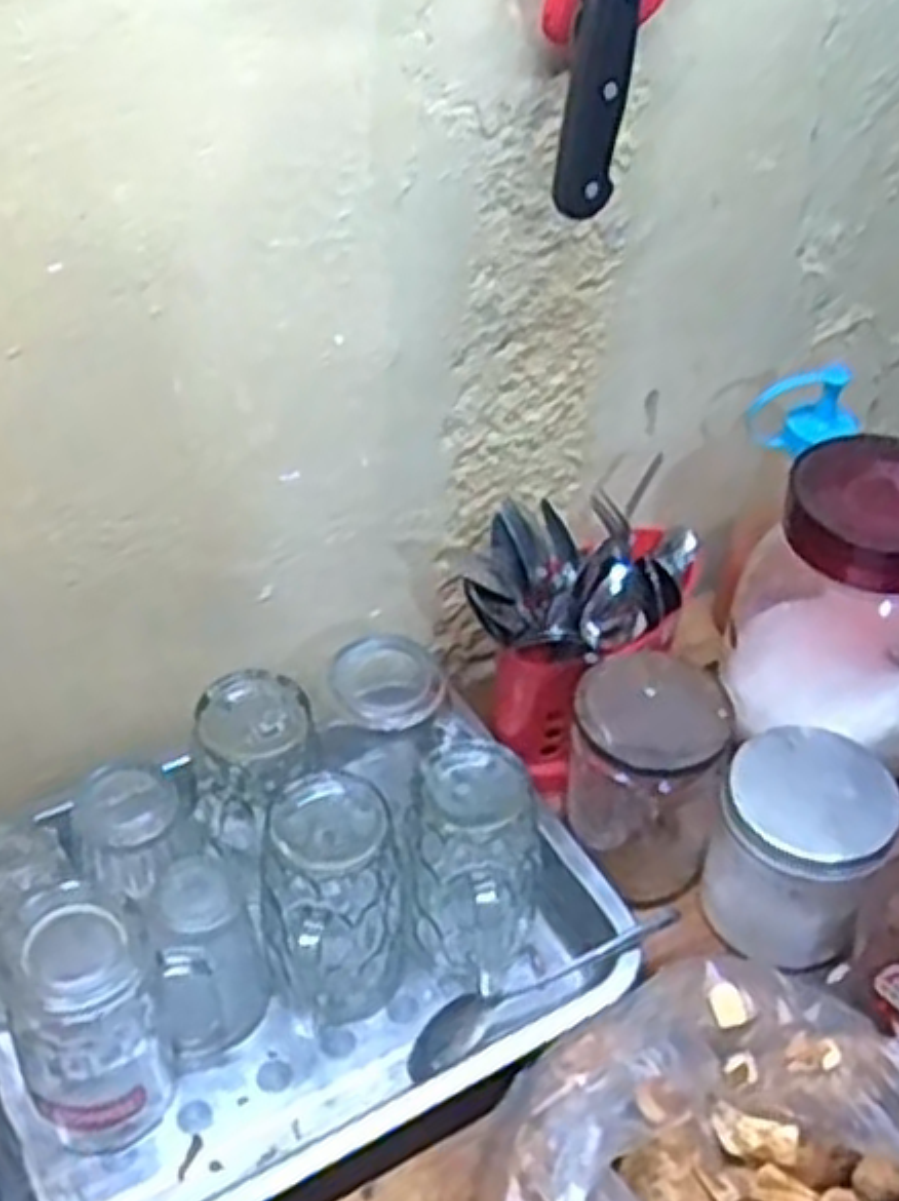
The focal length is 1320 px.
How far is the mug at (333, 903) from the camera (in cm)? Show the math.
Opposite edges: (319, 771), (349, 1026)
Real span ≈ 13.1 cm
Span in pixels = √((349 - 319)² + (1026 - 771)²) = 257 px
Depth = focal length · real span / span in pixels = 1320 · 13.1 / 257 = 67.3 cm
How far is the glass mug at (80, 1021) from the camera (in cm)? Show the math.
Opposite edges: (59, 891), (119, 1152)
Real span ≈ 12.7 cm
Span in pixels = √((119 - 59)² + (1152 - 891)²) = 268 px
Depth = focal length · real span / span in pixels = 1320 · 12.7 / 268 = 62.6 cm
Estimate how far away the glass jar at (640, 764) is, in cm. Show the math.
Opposite edges: (661, 651), (635, 908)
Real span ≈ 14.4 cm
Span in pixels = √((661 - 635)² + (908 - 651)²) = 258 px
Depth = focal length · real span / span in pixels = 1320 · 14.4 / 258 = 73.7 cm
